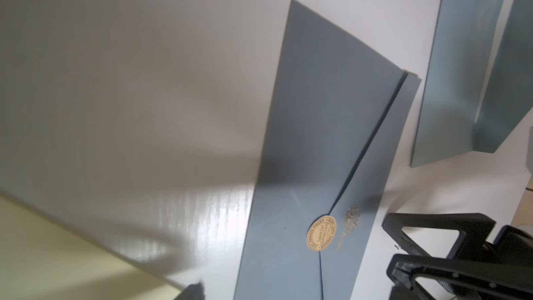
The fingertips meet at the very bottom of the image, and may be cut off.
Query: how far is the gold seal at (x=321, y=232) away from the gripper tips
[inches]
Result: 2.1 in
